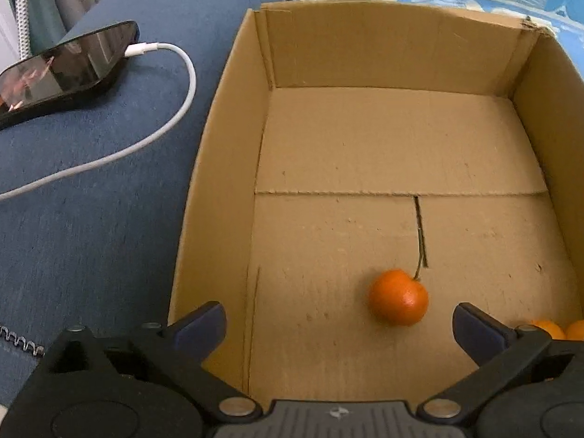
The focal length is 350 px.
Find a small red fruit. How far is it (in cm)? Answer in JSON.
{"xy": [399, 298], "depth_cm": 22.5}
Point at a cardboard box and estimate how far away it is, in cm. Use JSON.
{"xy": [347, 112], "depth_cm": 33.0}
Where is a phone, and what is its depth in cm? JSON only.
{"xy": [74, 71], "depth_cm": 16.3}
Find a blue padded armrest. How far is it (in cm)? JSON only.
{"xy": [84, 249], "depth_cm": 15.0}
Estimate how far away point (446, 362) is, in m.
0.226
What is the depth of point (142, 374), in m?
0.080
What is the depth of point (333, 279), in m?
0.256
